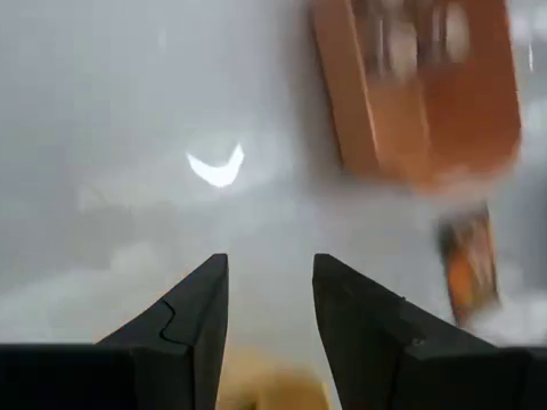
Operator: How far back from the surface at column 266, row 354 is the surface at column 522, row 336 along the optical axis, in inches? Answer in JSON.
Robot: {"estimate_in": 8.8}
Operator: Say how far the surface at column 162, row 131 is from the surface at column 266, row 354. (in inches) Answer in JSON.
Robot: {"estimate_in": 7.6}
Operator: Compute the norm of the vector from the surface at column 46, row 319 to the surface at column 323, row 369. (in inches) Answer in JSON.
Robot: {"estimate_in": 9.1}
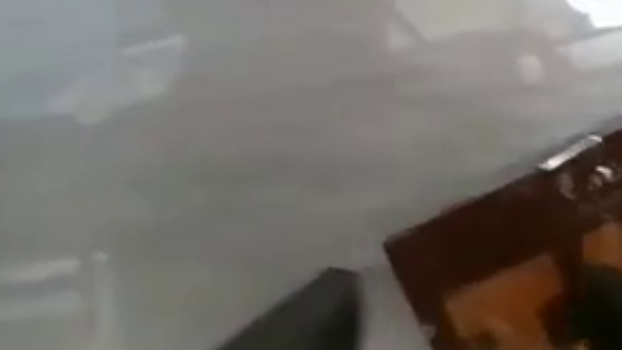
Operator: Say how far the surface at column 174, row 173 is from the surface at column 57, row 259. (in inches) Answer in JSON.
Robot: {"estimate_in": 0.7}
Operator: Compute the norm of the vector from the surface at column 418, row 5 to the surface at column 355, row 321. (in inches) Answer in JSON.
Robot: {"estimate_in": 1.7}
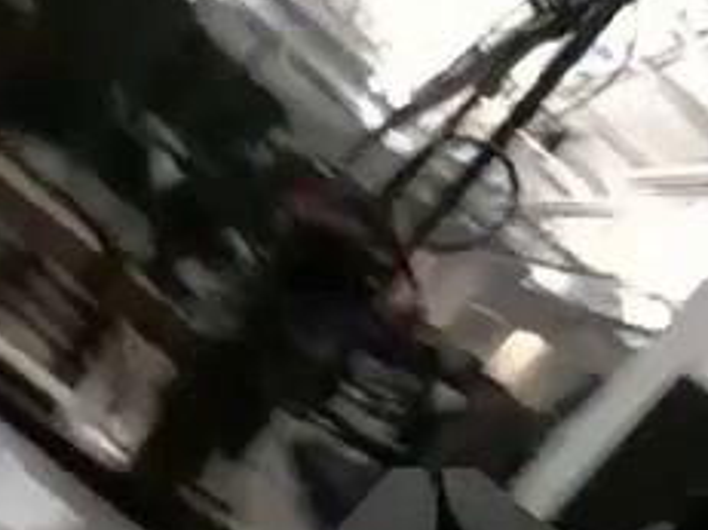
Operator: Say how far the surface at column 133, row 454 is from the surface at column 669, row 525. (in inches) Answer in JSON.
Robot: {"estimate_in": 16.7}
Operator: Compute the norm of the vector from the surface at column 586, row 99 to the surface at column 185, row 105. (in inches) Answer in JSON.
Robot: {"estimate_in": 92.4}
